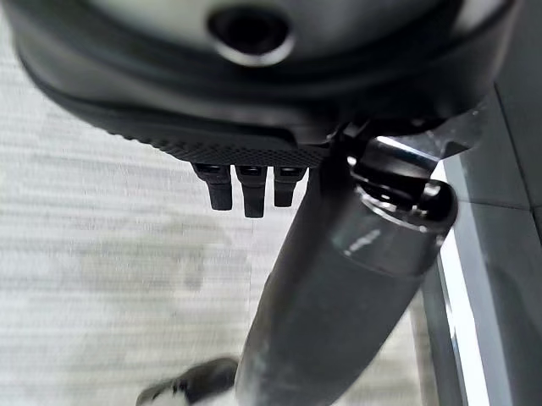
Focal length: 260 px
1. Distance of the spot at (248, 266) from the lens? A rough figure will do.
58 cm
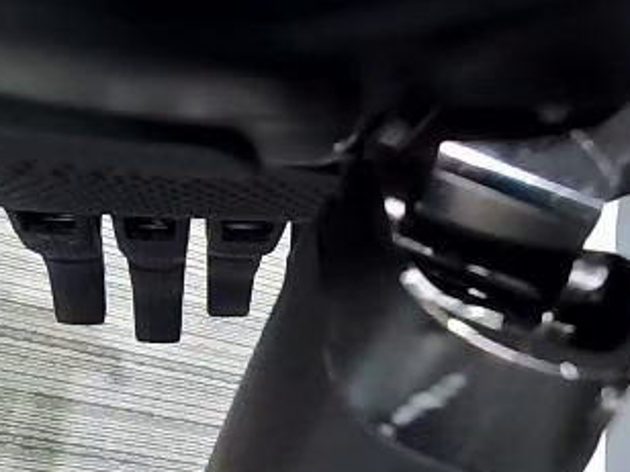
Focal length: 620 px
2. Distance of the spot at (189, 381) from the lens? A rough figure will do.
55 cm
